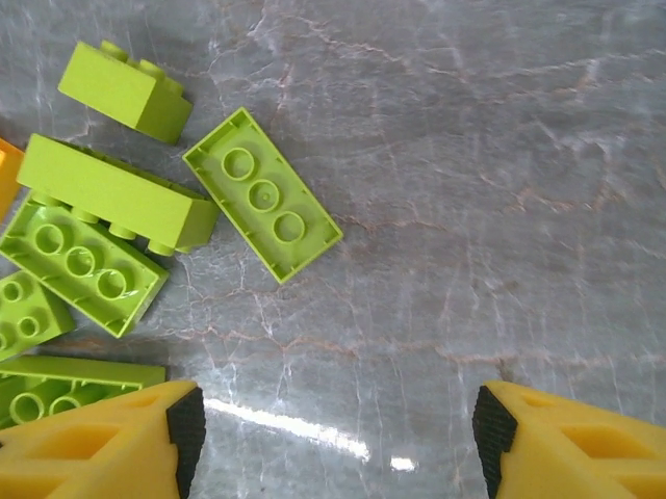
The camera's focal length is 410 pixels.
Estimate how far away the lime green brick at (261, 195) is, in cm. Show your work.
Real span ≈ 6.4 cm
Opposite edges: (212, 132), (312, 260)
Span in pixels = sqrt((312 - 212)^2 + (260 - 132)^2) = 162 px
Depth = focal length * real span / span in pixels = 410 * 6.4 / 162 = 16.2 cm
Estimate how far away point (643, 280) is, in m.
0.17
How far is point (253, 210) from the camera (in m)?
0.17
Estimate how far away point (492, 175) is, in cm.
16.6
